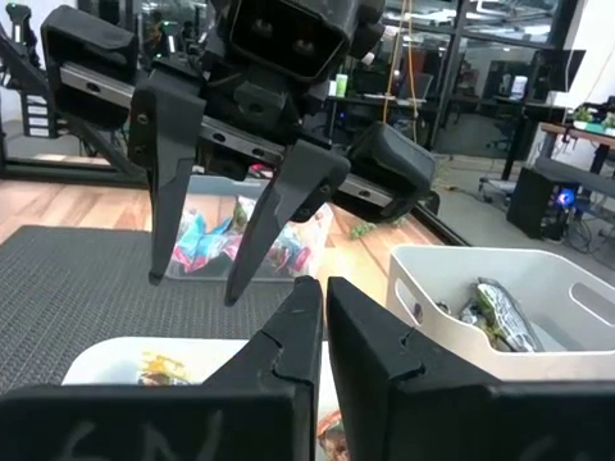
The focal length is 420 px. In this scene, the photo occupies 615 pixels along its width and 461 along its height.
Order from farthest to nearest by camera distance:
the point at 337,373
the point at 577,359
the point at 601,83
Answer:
the point at 601,83 → the point at 577,359 → the point at 337,373

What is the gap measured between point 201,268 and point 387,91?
372.3 centimetres

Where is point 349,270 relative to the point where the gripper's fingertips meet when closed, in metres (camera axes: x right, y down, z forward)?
(0.046, 0.032, 0.421)

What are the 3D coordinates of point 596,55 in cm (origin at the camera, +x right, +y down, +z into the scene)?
(257.9, -156.3, 378.0)

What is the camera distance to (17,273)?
41.9cm

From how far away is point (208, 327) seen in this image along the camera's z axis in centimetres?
38.2

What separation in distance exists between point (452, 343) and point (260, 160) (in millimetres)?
194

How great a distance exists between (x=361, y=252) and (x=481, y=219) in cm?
301.4

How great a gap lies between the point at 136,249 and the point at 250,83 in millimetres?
379

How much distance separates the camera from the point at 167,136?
17.1cm

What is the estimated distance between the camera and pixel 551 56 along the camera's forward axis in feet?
11.278

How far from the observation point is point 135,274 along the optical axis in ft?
1.481

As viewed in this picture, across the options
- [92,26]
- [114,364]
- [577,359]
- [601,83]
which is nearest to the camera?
[92,26]

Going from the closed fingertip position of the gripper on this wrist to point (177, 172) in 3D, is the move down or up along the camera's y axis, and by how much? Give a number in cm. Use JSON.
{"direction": "up", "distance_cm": 4.2}

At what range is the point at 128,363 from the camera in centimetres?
22.3

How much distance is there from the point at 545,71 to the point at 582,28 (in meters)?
0.811

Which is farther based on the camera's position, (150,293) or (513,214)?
(513,214)

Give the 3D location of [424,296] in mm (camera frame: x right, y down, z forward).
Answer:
(90, 51, 323)

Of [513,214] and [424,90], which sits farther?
[424,90]

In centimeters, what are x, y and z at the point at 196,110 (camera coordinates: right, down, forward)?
(-4.6, -5.0, 17.1)

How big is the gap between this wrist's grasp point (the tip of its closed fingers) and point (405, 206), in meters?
0.123

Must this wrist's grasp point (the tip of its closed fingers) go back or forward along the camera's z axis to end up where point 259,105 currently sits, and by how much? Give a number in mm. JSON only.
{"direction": "forward", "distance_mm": 85}

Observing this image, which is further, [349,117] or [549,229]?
[349,117]

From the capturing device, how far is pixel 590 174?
288.4 centimetres

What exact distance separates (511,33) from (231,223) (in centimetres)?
445.9

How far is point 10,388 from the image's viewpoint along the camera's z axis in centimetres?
28.5

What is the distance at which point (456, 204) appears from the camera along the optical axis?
3.624 meters
